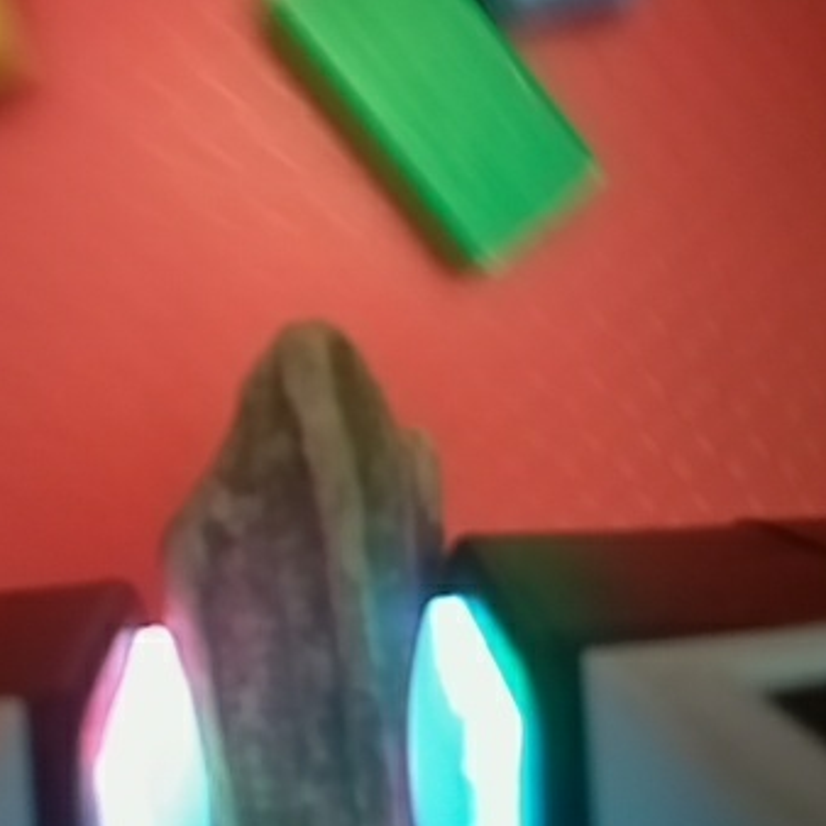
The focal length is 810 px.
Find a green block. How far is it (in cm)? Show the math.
Pixel: (380, 28)
Opposite edges: (356, 139), (495, 27)
Apparent size = sqrt((495 - 356)^2 + (139 - 27)^2) = 179 px
True size ≈ 3.0 cm
Distance from the camera = focal length * true size / apparent size = 810 * 3.0 / 179 = 13.6 cm
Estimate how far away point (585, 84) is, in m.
0.151
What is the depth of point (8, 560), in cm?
15.0
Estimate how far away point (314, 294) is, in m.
0.150
